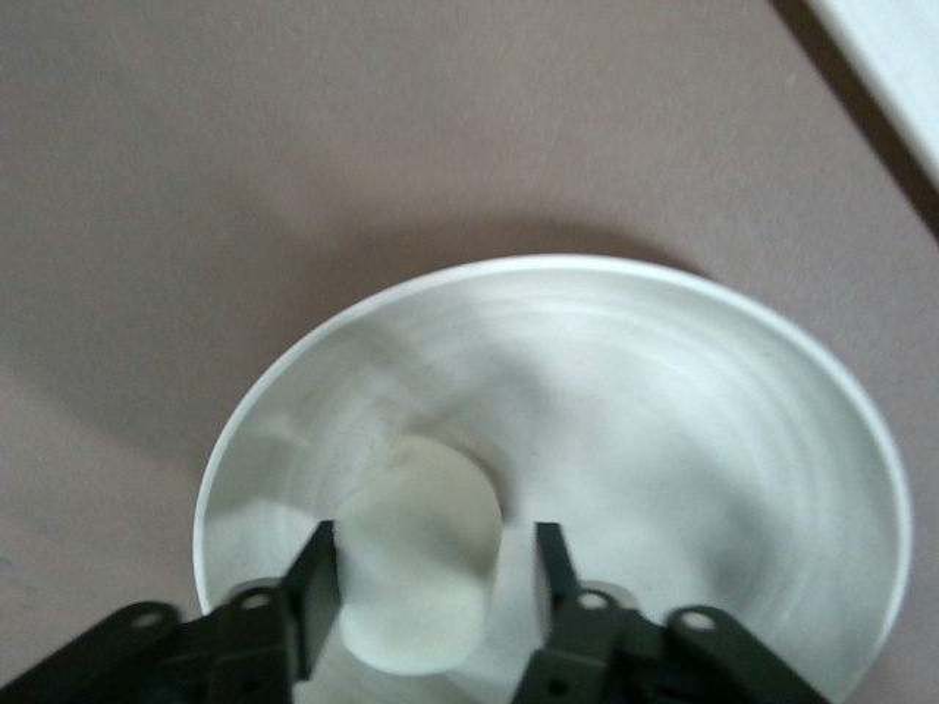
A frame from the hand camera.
To grasp the pale bun, the gripper must open about 1.6 inches.
From one end to the other, the pale bun is roughly 2.4 inches.
Between the plate and the pale bun, the one that lies farther from the camera is the plate.
